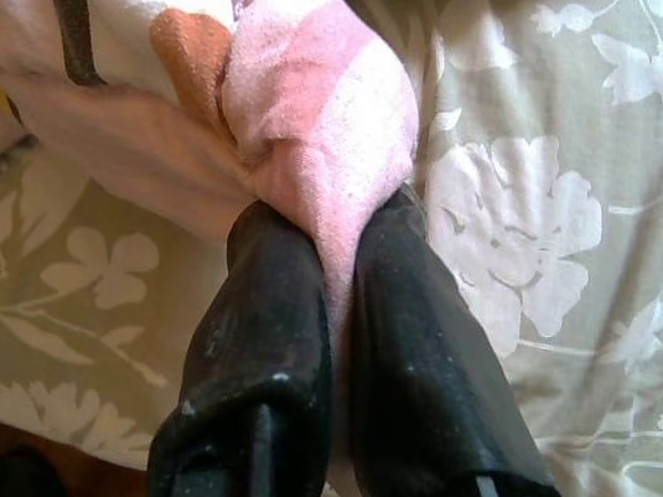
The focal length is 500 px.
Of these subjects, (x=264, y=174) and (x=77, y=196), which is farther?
(x=77, y=196)

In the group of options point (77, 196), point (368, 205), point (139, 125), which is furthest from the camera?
point (77, 196)

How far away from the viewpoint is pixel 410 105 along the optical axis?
8.8 cm

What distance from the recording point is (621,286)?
0.271 m

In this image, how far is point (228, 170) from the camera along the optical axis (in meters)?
0.090

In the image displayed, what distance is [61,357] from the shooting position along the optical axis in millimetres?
255

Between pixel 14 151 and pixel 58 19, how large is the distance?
17.0cm

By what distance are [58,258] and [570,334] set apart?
0.270 m

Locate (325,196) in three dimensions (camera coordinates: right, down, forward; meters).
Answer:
(-0.001, -0.007, 0.067)

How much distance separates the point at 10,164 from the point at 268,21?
212 millimetres

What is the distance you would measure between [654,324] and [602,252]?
1.93 inches

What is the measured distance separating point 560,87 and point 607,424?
187 mm

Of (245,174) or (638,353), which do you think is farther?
(638,353)

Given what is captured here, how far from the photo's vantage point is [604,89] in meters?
0.282

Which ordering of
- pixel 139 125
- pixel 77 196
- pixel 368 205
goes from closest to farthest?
pixel 368 205
pixel 139 125
pixel 77 196

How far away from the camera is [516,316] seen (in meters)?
0.265

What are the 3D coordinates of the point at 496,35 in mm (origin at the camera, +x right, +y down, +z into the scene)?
(93, -121, 283)

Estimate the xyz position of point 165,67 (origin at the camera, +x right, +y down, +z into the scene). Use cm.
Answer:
(-3.0, -3.2, 8.7)

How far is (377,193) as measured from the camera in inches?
2.86

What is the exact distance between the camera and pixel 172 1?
84 millimetres

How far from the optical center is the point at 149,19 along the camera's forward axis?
0.275 ft

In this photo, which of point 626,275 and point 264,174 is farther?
point 626,275
